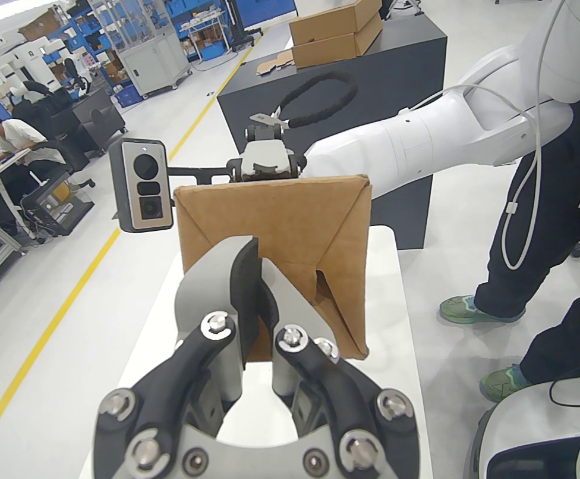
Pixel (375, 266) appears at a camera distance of 62.3 centimeters.
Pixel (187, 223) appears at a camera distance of 13.7 centimeters.
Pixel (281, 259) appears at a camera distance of 14.3 centimeters.
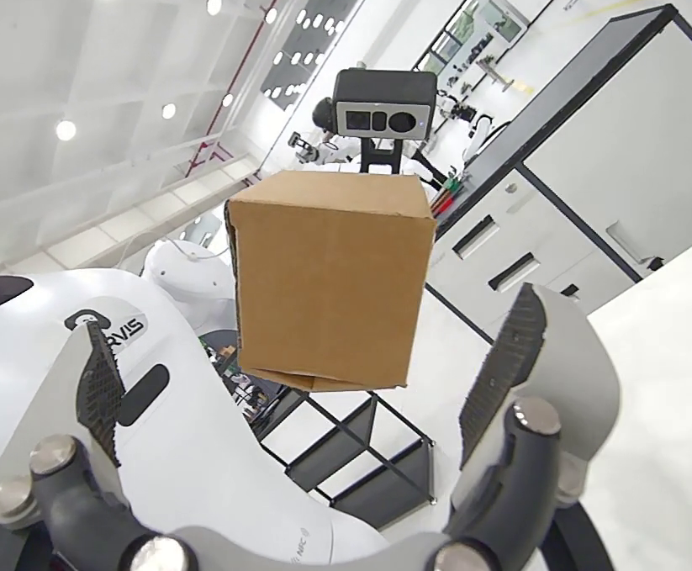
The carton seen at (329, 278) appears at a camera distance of 16.2 centimeters.
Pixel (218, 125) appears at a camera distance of 697.8 centimeters.
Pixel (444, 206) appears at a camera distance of 116.1 centimeters.
